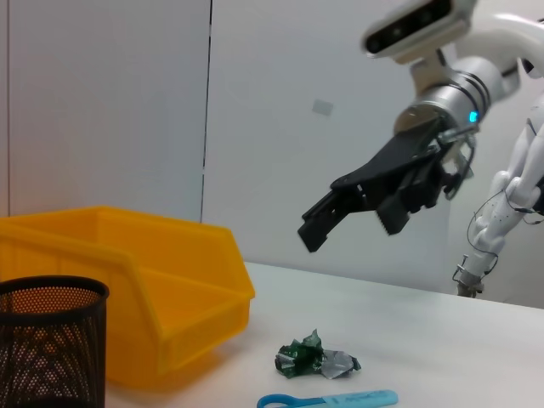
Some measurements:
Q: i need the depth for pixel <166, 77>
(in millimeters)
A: 747 millimeters
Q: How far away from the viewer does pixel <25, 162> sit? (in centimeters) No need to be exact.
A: 53 centimeters
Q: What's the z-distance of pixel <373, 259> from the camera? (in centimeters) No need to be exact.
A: 82 centimeters
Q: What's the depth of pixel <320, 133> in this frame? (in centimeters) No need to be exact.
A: 82 centimeters
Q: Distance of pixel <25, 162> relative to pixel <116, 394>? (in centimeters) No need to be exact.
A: 25 centimeters
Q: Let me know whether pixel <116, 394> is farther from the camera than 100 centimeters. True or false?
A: False
